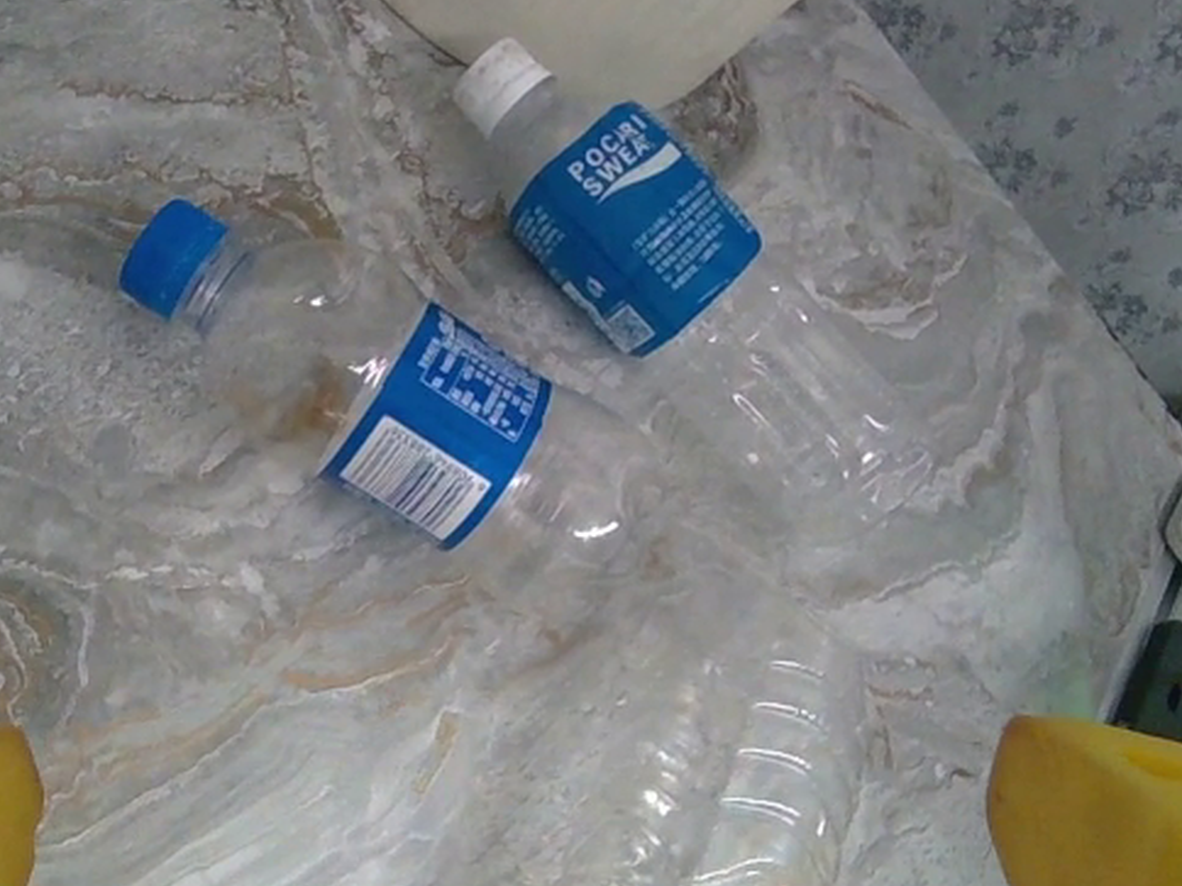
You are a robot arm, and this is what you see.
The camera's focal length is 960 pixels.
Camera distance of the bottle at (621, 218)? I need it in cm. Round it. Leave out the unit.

31

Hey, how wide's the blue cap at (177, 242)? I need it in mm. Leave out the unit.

17

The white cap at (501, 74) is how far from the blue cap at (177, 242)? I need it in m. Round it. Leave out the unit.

0.14

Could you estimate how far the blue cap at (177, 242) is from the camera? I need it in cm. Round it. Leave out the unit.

25

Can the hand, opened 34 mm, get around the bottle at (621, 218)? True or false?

False

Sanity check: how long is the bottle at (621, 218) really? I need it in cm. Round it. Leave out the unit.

24

